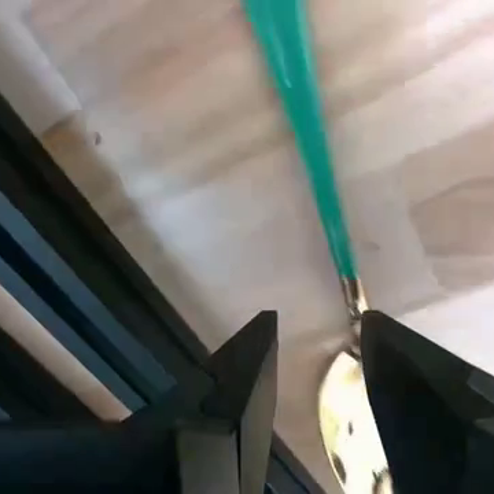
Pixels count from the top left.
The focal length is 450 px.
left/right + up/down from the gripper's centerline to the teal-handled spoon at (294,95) left: 0.006 m, up: 0.053 m
